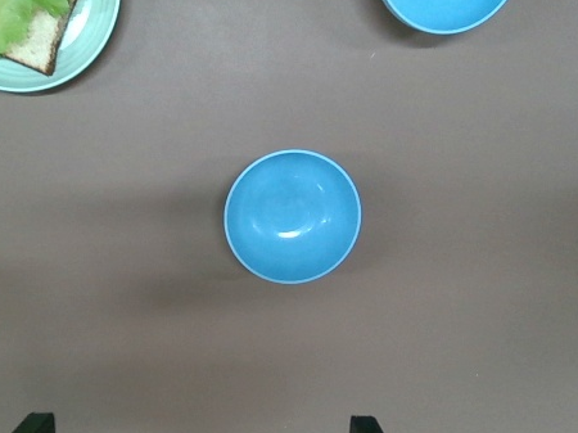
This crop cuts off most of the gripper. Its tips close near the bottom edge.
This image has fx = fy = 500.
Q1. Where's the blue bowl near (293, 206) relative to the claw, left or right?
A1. right

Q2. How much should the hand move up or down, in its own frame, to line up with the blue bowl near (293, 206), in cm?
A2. 6.4 up

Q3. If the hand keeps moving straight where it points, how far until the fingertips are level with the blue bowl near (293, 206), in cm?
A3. 36.7

